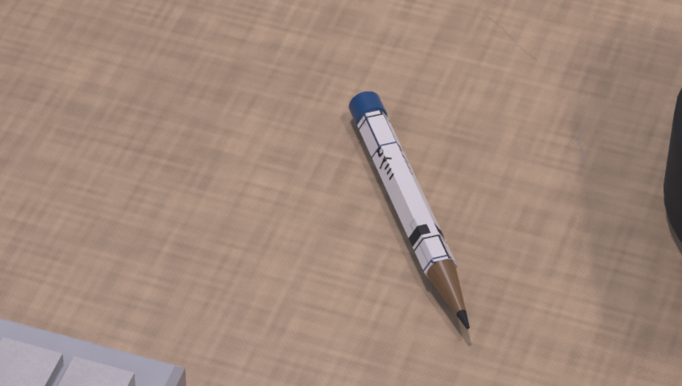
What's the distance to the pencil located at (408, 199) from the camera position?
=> 67.0cm
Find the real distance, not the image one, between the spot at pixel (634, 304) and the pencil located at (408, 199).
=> 6.6cm
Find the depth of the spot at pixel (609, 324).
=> 65.1cm
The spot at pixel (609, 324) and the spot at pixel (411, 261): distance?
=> 5.5cm
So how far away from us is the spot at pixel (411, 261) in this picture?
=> 66.6cm
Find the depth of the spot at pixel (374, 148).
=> 68.7cm
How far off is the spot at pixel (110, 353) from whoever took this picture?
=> 62.4cm
